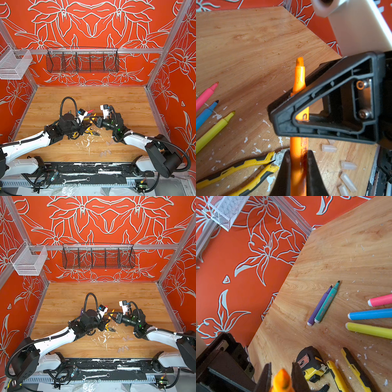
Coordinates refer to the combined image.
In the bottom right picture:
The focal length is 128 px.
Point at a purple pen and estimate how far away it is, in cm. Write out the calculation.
Location: (319, 305)
Opposite edges: (309, 325), (331, 285)
Size in pixels = sqrt((331 - 309)**2 + (325 - 285)**2) = 46 px
Real size ~ 12.2 cm
Depth = focal length * real size / size in pixels = 128 * 12.2 / 46 = 33.9 cm
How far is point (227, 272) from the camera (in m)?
0.64
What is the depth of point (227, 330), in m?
0.68
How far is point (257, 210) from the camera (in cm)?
66.2
